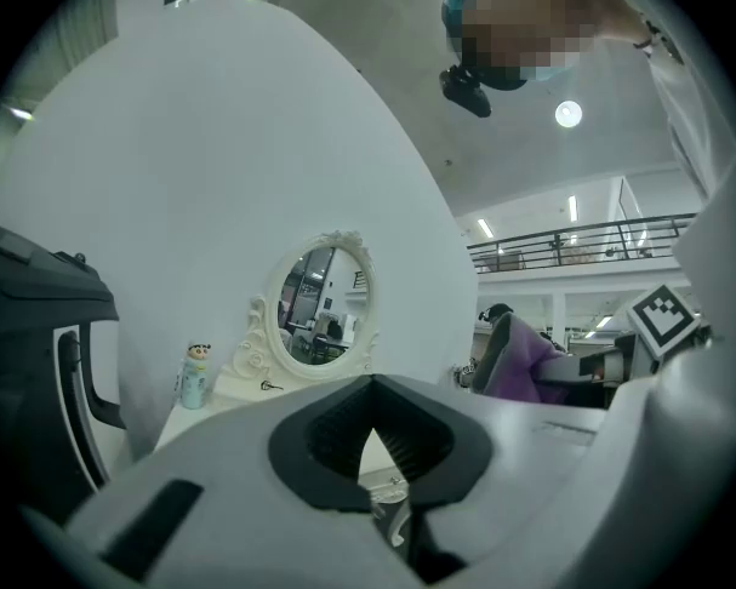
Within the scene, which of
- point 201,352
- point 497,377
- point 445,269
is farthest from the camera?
point 445,269

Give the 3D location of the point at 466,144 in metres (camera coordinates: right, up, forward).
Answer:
(2.317, 3.482, 3.241)

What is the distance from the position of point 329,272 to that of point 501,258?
4153 mm

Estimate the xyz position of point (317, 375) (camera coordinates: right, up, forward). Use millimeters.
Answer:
(-227, -364, 773)

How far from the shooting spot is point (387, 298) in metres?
1.028

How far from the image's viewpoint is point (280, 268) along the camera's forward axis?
68.2 cm

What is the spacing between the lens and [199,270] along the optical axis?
0.493 m

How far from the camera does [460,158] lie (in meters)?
3.574

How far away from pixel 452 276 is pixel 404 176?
94.9 centimetres

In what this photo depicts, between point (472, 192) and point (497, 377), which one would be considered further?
point (472, 192)

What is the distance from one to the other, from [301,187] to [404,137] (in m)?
1.160

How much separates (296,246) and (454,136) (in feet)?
15.870

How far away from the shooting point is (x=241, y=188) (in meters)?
0.565

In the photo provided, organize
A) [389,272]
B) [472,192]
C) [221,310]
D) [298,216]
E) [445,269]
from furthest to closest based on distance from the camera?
1. [472,192]
2. [445,269]
3. [389,272]
4. [298,216]
5. [221,310]

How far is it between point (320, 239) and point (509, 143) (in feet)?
16.082

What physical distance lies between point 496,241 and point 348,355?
4.323 m

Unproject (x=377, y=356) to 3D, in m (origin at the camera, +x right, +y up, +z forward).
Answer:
(0.053, -0.341, 0.973)

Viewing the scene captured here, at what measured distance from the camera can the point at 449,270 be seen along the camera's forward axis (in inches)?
60.00

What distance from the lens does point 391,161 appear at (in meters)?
1.105

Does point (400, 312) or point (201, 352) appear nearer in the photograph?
point (201, 352)

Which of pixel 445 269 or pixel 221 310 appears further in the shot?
pixel 445 269

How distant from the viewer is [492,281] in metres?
3.428

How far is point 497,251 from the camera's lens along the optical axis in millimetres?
3545
